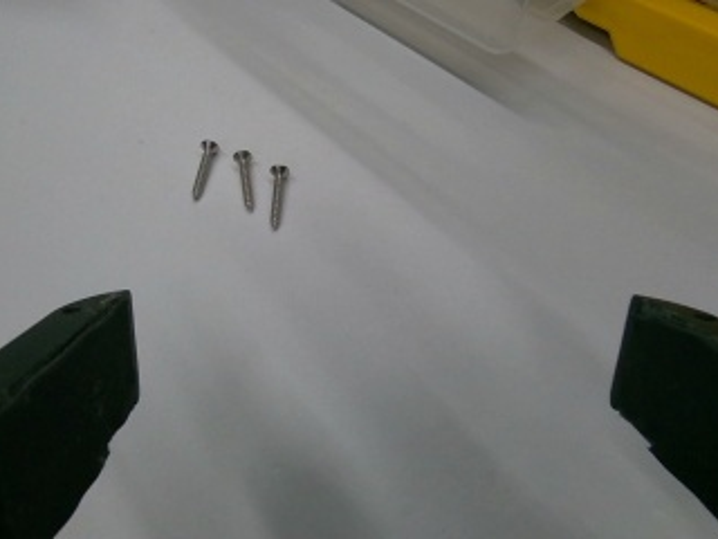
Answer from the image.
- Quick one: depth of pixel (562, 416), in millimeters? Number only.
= 135
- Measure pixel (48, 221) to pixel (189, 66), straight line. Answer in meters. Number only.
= 0.093
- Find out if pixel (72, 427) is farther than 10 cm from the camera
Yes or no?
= no
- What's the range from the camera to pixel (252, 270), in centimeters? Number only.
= 15.5
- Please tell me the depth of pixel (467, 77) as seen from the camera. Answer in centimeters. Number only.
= 20.9
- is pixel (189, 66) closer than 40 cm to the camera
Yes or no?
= yes
